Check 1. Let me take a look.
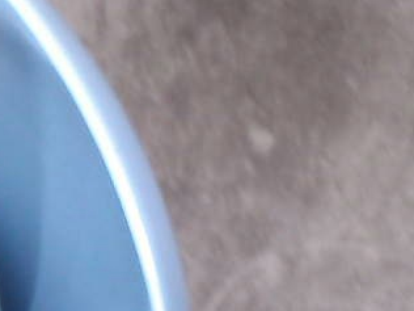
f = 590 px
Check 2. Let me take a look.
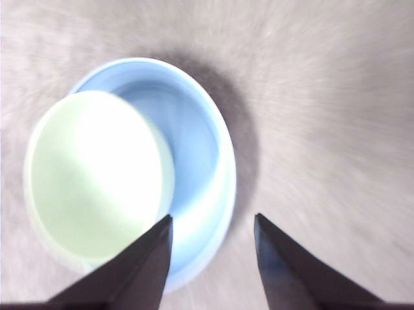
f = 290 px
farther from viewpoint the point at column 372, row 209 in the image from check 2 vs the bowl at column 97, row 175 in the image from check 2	The bowl at column 97, row 175 in the image from check 2.
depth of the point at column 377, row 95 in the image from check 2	196 millimeters.
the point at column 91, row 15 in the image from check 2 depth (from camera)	297 millimeters.
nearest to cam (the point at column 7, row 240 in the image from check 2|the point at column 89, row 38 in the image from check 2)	The point at column 89, row 38 in the image from check 2.
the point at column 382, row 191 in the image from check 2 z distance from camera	195 millimeters.
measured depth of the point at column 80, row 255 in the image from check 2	234 millimeters.
